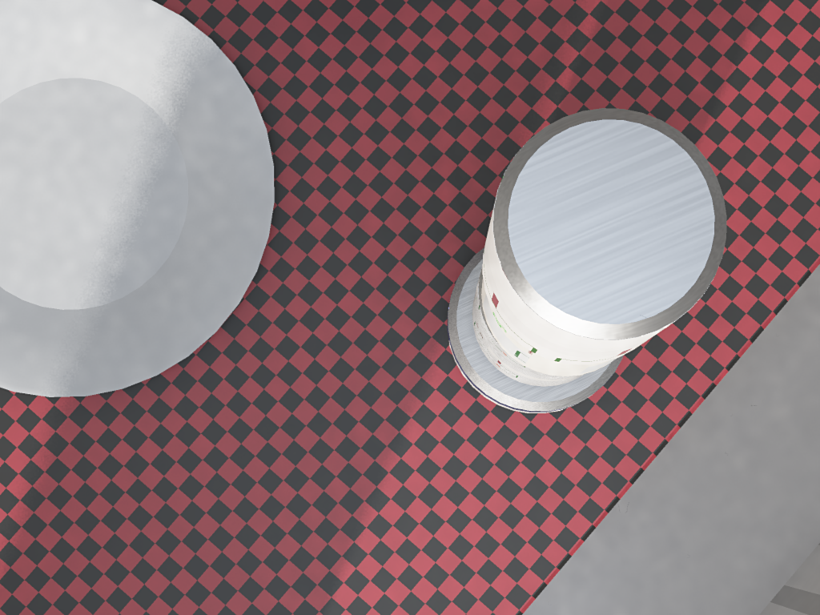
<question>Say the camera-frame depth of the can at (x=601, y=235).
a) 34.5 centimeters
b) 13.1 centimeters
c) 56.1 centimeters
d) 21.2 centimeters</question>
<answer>c</answer>
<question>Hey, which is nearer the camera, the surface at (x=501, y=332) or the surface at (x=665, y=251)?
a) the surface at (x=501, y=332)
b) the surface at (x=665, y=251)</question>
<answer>b</answer>
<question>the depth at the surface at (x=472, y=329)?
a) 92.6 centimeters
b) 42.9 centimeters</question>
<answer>a</answer>
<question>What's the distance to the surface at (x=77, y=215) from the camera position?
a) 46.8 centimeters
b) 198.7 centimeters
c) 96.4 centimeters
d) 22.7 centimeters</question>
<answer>c</answer>
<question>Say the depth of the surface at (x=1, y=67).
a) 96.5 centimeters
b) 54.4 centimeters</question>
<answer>a</answer>
